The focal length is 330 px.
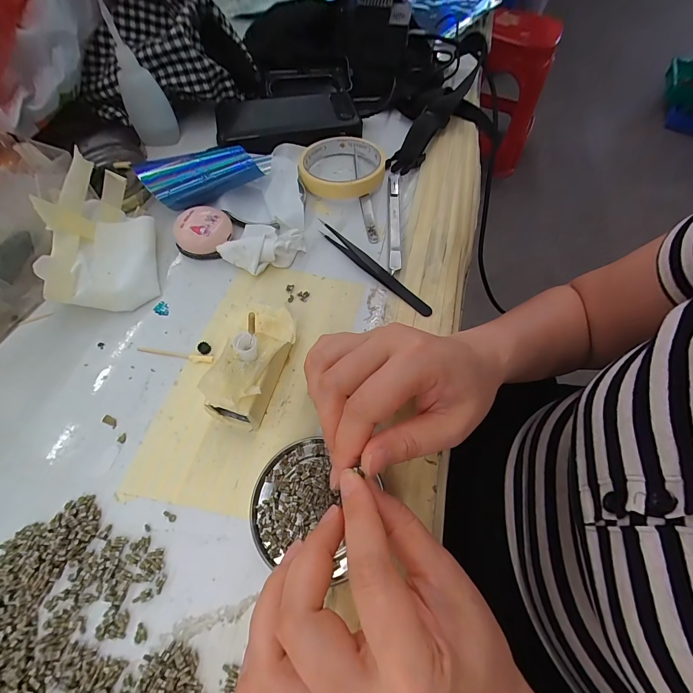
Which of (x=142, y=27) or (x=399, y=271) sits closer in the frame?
(x=399, y=271)

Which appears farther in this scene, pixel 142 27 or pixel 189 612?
pixel 142 27

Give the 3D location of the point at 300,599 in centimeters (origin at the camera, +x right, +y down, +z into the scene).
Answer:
(-1.7, 9.5, 12.5)

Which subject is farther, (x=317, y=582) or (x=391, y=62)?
(x=391, y=62)

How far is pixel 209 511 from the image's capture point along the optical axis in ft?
0.67

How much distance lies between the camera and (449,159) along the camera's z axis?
14.06 inches

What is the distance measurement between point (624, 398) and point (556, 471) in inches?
4.02

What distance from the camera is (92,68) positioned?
13.88 inches

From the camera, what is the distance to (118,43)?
302 millimetres

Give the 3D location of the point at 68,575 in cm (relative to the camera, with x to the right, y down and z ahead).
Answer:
(-15.4, 12.7, 18.4)

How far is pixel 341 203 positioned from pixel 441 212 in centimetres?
10.0

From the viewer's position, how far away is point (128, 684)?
166 millimetres

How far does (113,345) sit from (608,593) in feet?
1.19

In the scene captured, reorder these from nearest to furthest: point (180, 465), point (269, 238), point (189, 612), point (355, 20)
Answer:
point (189, 612)
point (180, 465)
point (269, 238)
point (355, 20)

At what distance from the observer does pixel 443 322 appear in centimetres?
27.5

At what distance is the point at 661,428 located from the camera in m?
0.19

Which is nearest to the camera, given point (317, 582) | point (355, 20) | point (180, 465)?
point (317, 582)

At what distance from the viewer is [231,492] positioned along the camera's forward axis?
8.30 inches

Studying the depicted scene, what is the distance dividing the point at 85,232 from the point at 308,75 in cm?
33.6

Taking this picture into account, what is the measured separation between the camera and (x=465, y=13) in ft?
1.60

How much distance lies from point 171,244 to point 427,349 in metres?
0.26

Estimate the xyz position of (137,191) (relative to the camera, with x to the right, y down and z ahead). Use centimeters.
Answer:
(-20.0, -14.9, 31.9)

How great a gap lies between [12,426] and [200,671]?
0.20 m
